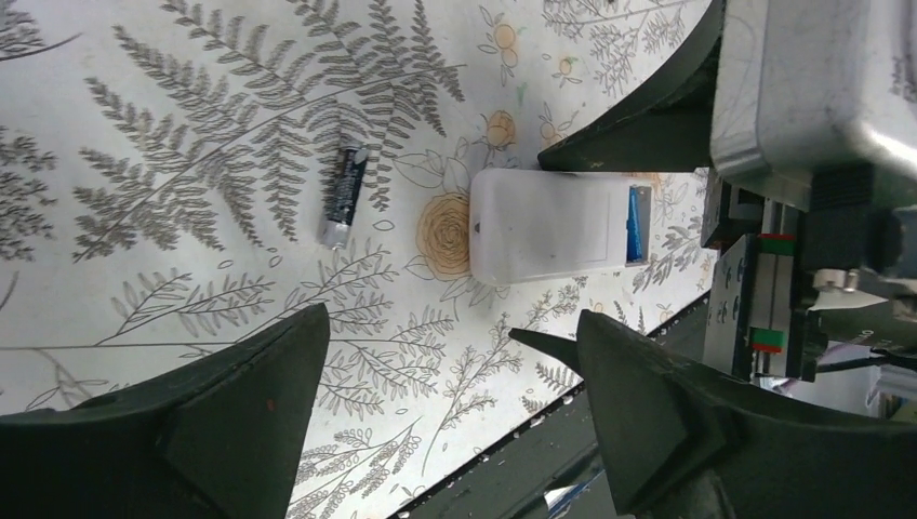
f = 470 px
> Please work out how wide the white remote control is.
52mm.
> The battery or the white remote control: which one is farther away from the camera?
The white remote control.
> Based on this photo, what's the distance between the white remote control at <558, 222> and the battery at <345, 195>?
108mm.
